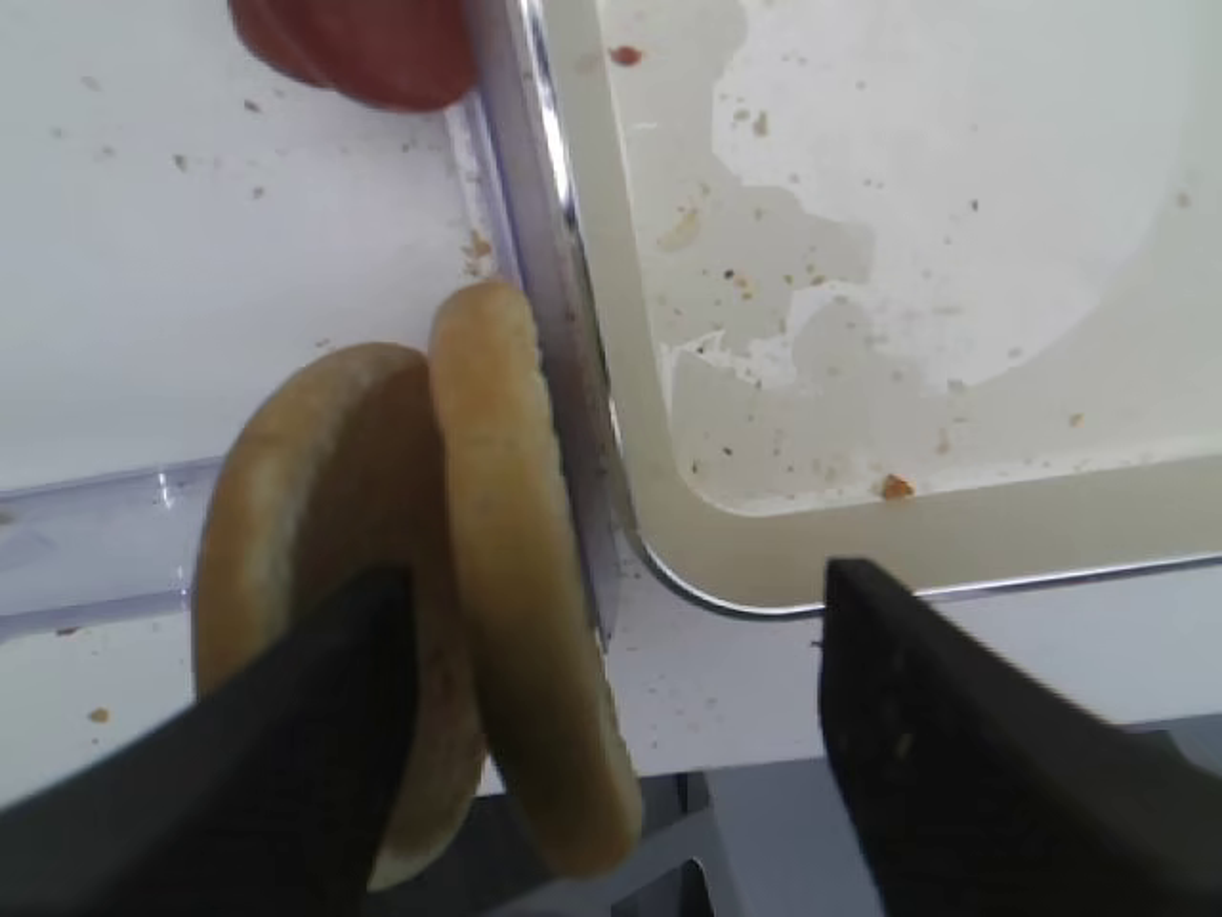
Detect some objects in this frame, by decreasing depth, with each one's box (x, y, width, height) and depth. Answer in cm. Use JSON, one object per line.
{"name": "clear plastic strip", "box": [0, 460, 220, 178], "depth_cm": 21.5}
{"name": "white tray", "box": [523, 0, 699, 613], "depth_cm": 18.7}
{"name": "red object", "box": [609, 46, 34, 21], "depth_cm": 17.3}
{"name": "red object", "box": [229, 0, 246, 111], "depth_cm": 13.6}

